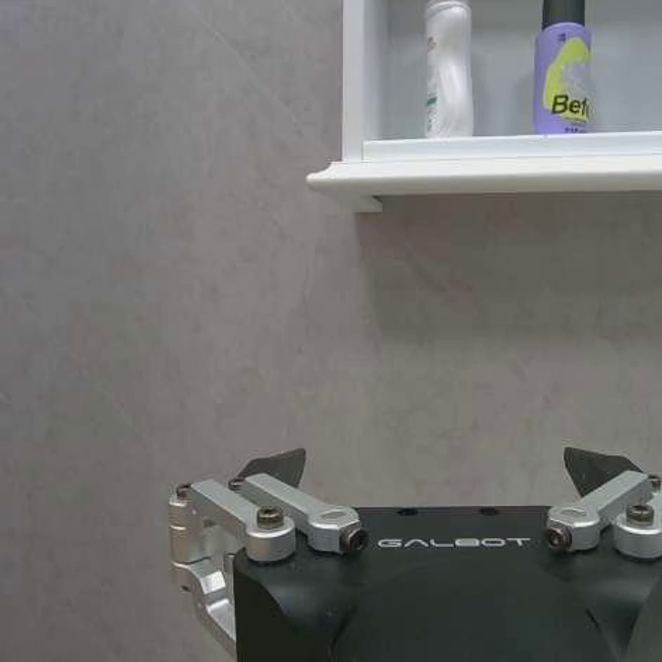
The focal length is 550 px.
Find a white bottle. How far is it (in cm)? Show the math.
Pixel: (450, 86)
Opposite edges: (427, 62), (470, 62)
Size in the image = 470 - 427 = 43 px
Real size ≈ 3.5 cm
Distance from the camera = focal length · real size / size in the image = 550 · 3.5 / 43 = 44.8 cm
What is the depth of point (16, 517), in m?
0.651
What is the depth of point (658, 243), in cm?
49.4
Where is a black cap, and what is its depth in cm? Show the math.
Pixel: (568, 9)
Opposite edges: (544, 9), (583, 9)
Size in the image = 583 - 544 = 39 px
Real size ≈ 3.0 cm
Distance from the camera = focal length · real size / size in the image = 550 · 3.0 / 39 = 42.3 cm
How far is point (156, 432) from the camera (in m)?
0.607
